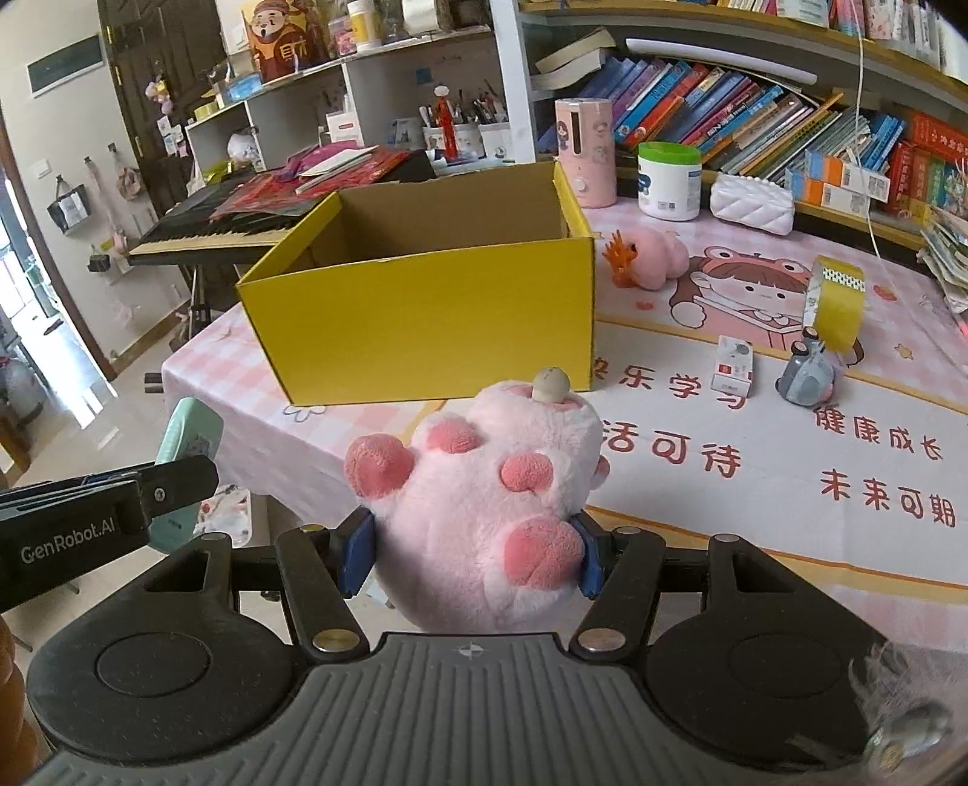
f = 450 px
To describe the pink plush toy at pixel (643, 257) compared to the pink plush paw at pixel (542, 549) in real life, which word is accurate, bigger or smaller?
bigger
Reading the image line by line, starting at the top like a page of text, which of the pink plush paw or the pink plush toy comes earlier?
the pink plush toy
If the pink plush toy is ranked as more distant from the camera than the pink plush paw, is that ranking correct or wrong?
correct
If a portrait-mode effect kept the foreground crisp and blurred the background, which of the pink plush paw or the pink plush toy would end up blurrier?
the pink plush toy
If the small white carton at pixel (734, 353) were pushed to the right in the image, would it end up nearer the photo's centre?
no
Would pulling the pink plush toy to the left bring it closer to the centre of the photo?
yes
